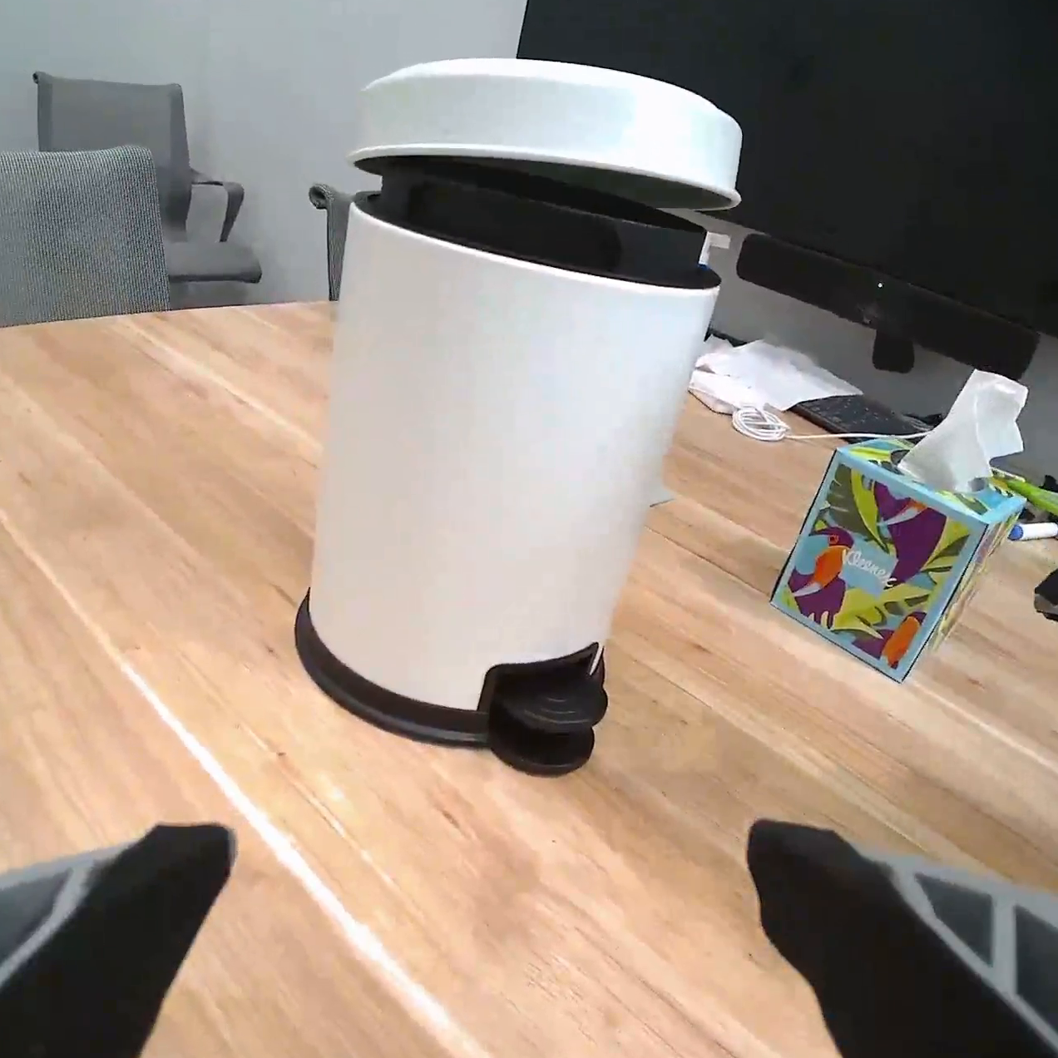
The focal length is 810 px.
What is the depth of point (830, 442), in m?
1.036
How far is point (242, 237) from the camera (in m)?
2.327
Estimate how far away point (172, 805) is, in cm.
34.3
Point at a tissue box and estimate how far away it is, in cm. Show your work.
Pixel: (890, 550)
Edge pixels: (848, 650), (925, 486)
Apparent size = sqrt((925 - 848)^2 + (650 - 486)^2) = 181 px
Real size ≈ 12.7 cm
Distance from the camera = focal length * real size / apparent size = 810 * 12.7 / 181 = 56.8 cm
